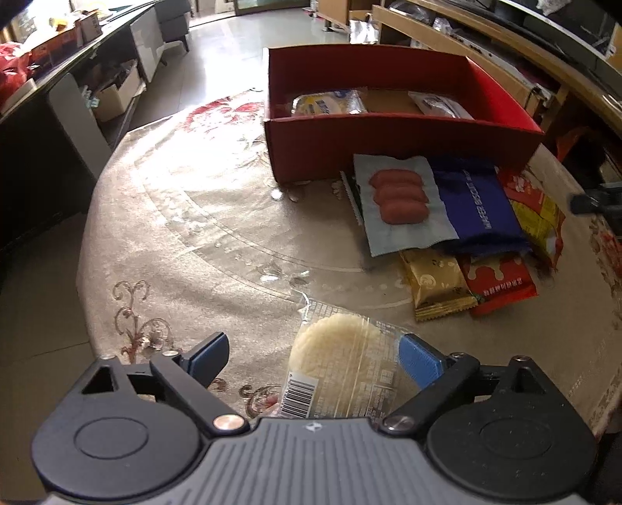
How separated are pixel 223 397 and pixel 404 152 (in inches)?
9.16

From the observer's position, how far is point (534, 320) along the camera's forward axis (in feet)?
0.61

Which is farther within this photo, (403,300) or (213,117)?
(213,117)

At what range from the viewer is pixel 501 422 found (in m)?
0.05

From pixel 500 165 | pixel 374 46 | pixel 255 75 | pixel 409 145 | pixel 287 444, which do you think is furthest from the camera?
pixel 255 75

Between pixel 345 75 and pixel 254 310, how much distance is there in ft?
0.99

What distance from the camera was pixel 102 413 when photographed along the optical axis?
0.167ft

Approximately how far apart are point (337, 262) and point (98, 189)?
279 mm

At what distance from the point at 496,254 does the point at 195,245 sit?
0.785ft

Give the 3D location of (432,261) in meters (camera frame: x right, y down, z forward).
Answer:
(0.086, -0.006, 0.197)

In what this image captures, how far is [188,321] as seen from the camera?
0.19m

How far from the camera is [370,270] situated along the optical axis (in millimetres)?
208

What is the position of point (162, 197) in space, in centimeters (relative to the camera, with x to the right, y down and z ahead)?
(-14.3, -6.9, 24.2)

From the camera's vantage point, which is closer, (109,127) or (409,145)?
(409,145)

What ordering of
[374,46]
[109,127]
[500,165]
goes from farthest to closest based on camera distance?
[109,127]
[374,46]
[500,165]

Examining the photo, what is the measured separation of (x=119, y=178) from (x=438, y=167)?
32.7 centimetres

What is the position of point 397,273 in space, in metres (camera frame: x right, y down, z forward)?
(0.062, 0.003, 0.206)

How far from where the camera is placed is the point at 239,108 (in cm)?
30.7

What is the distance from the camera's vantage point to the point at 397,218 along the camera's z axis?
196mm

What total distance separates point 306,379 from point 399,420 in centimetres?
8.0

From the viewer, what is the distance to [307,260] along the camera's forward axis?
0.21m

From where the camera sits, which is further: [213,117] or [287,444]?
[213,117]

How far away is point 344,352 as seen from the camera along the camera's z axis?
14.0cm
